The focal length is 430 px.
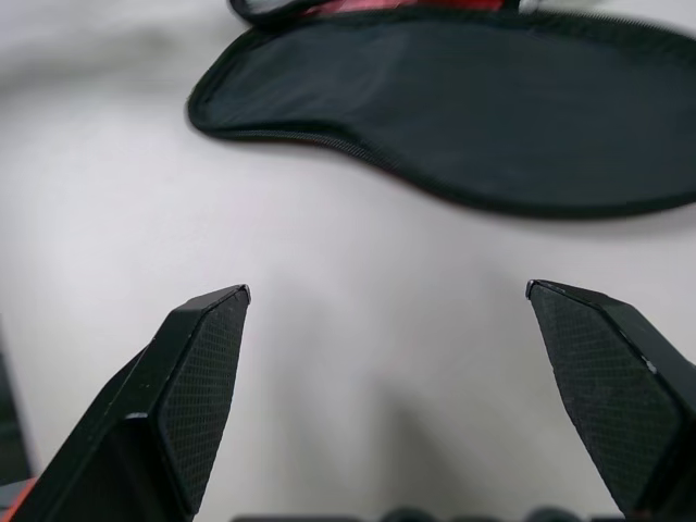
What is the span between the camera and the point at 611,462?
2.80 inches

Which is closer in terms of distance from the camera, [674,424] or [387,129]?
[674,424]

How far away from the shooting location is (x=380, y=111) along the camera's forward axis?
8.22 inches

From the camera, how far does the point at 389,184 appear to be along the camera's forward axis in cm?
18.7

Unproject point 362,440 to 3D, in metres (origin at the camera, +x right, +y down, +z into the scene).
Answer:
(0.006, 0.052, 0.124)

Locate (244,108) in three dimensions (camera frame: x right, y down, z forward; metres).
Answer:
(-0.052, -0.080, 0.224)

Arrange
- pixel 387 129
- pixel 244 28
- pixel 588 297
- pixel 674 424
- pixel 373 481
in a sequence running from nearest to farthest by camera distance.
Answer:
pixel 674 424 < pixel 588 297 < pixel 373 481 < pixel 387 129 < pixel 244 28

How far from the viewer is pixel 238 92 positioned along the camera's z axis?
0.23 meters

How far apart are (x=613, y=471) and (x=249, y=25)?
0.29 metres

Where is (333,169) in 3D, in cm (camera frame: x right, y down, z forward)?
(-0.4, -4.2, 19.6)

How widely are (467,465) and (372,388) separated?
34mm

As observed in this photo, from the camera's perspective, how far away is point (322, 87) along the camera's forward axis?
22.6cm

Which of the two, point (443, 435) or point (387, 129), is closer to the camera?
point (443, 435)

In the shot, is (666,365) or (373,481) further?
(373,481)

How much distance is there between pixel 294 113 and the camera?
8.47 inches

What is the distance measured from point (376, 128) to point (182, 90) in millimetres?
126

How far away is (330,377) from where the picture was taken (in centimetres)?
13.4

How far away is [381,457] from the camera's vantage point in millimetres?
122

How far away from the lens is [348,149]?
0.20 meters

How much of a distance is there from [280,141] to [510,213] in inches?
4.48

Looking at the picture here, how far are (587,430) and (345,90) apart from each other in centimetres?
19.2

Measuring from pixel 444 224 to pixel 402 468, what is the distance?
0.09 metres

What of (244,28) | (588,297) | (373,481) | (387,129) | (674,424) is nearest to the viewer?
(674,424)
